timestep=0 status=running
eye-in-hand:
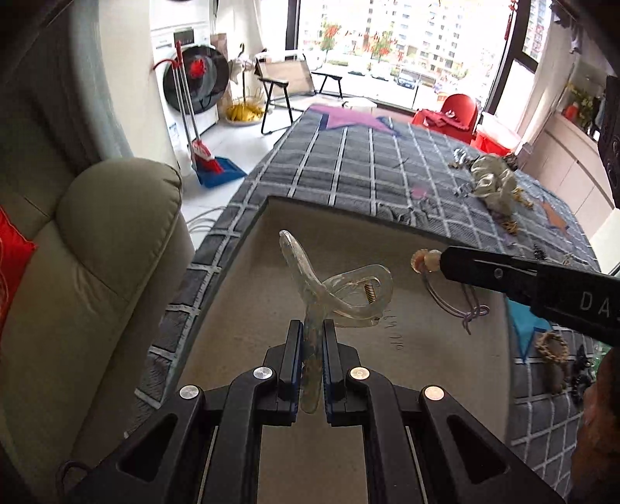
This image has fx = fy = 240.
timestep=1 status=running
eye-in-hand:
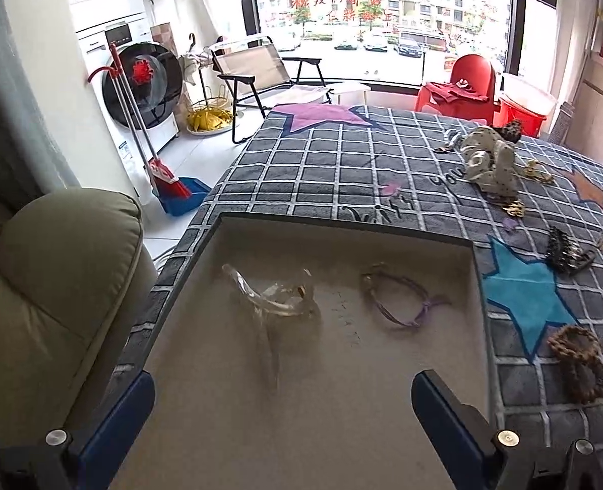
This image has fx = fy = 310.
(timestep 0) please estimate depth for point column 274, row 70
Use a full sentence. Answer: Along the camera's viewing axis, point column 274, row 70 is 111.8 cm out.
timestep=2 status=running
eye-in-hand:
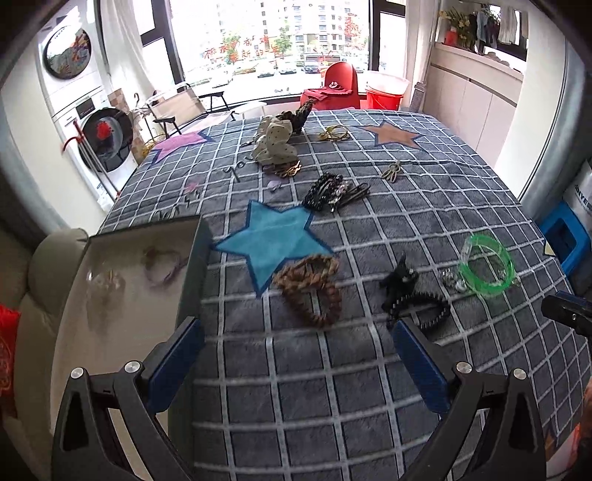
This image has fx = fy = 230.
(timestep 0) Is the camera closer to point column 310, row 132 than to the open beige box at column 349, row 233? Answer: no
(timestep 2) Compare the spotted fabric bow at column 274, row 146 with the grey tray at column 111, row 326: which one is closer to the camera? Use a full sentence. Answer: Comparing how far the spotted fabric bow at column 274, row 146 and the grey tray at column 111, row 326 are from the camera, the nearer is the grey tray.
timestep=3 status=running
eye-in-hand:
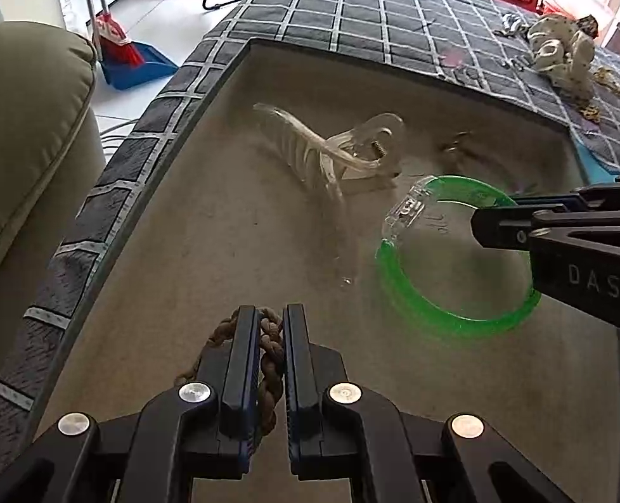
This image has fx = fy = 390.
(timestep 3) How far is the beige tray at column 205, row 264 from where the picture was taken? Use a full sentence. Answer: The depth of the beige tray at column 205, row 264 is 15.7 cm.
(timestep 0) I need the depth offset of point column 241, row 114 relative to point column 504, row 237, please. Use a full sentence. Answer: Seen from the camera, point column 241, row 114 lies further off than point column 504, row 237 by about 132.3 cm.
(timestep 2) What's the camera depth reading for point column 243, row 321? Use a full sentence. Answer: From where the picture was taken, point column 243, row 321 is about 19.1 cm away.
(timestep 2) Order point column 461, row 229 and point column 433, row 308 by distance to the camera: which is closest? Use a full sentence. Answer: Weighing point column 461, row 229 against point column 433, row 308 for camera distance, the nearer is point column 433, row 308.
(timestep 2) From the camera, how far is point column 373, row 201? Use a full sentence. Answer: From the lens, point column 373, row 201 is about 26.9 cm away.
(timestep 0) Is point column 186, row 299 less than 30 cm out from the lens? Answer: yes
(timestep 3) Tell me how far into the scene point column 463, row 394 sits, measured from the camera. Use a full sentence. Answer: Along the camera's viewing axis, point column 463, row 394 is 14.3 cm out.
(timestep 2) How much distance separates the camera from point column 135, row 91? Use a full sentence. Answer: The distance between the camera and point column 135, row 91 comes out to 115.0 cm.
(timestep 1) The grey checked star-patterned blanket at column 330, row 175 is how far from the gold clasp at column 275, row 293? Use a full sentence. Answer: From the gold clasp at column 275, row 293 to the grey checked star-patterned blanket at column 330, row 175 it is 19.8 cm.
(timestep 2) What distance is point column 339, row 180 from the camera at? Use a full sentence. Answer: The photo places point column 339, row 180 at a depth of 29.5 cm.
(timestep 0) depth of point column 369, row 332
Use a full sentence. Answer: Seen from the camera, point column 369, row 332 lies at a depth of 15.8 cm.
